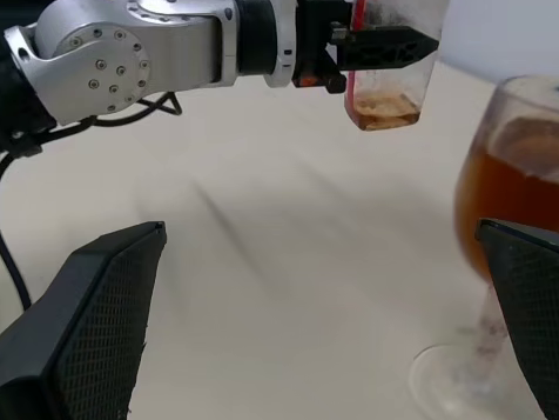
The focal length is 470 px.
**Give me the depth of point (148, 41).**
Depth: 25.3 centimetres.

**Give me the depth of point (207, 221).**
Depth: 40.9 centimetres.

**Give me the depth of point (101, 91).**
Depth: 25.6 centimetres.

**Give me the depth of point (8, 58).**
Depth: 24.1 centimetres.

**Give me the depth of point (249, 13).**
Depth: 27.7 centimetres.

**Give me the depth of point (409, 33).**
Depth: 28.4 centimetres.

